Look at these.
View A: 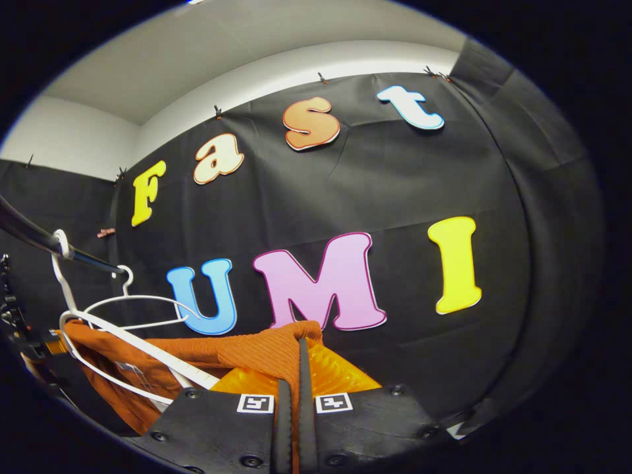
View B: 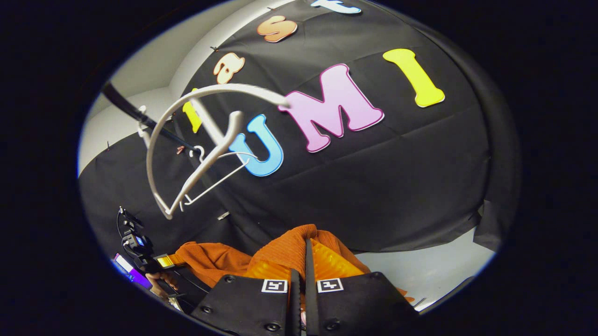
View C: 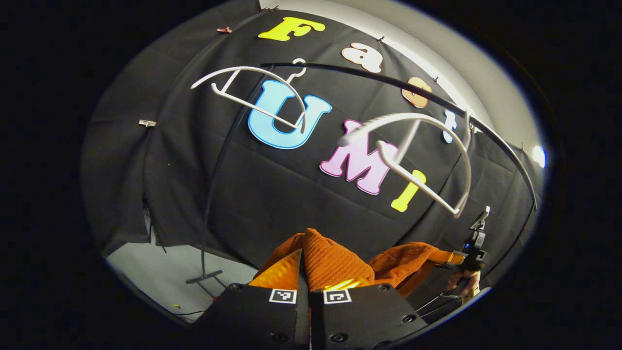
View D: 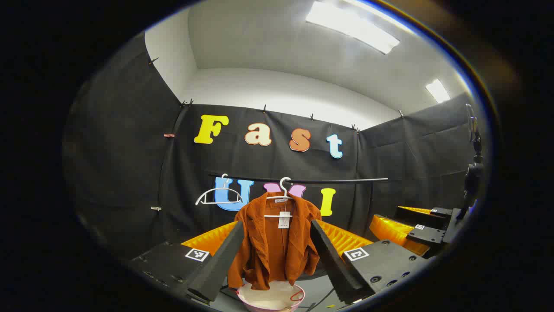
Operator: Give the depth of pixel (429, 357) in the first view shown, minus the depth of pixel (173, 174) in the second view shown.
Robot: -37.7 cm.
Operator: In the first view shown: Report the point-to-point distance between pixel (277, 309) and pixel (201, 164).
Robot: 67.4 cm.
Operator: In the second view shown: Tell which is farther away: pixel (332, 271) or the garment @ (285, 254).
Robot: The garment @ (285, 254).
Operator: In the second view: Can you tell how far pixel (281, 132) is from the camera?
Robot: 62.3 cm.
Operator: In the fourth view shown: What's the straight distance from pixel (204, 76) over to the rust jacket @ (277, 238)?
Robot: 270.3 cm.
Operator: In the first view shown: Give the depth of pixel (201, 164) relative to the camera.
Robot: 69.5 cm.
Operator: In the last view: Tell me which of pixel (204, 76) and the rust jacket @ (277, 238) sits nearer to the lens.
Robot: The rust jacket @ (277, 238).
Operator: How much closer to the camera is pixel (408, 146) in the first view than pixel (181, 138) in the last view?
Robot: 50.1 cm.
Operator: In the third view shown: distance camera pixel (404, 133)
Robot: 67.8 cm.
